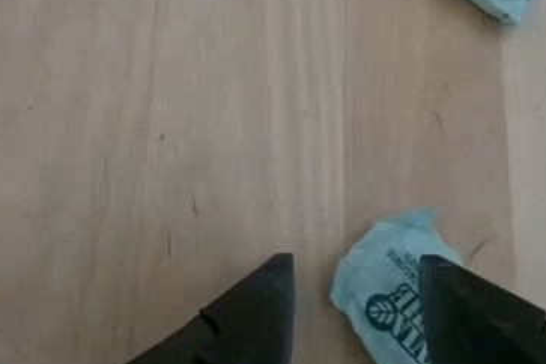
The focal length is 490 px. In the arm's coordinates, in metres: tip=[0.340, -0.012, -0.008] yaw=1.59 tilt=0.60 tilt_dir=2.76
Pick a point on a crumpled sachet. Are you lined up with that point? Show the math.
Crumpled sachet: at (391, 312)
Spot straight below the gripper: (347, 272)
Error right in the picture ≈ 0.010 m
Error up in the picture ≈ -0.009 m
Picture right, in the arm's axes = (cos(yaw), sin(yaw)) = (cos(1.59), sin(1.59)) = (-0.019, 1.000)
Picture up, in the arm's axes = (-sin(yaw), cos(yaw)) = (-1.000, -0.019)
Move = error right · picture right + error up · picture up = 0.010 · (-0.019, 1.000) + (-0.009) · (-1.000, -0.019) = (0.009, 0.010) m
Target = tip + move = (0.340, -0.012) + (0.009, 0.010) = (0.349, -0.002) m
Distance to move = √(0.009² + 0.010²) = 0.013 m
Lined up (within 0.02 m)? 0.013 < 0.02, so yes
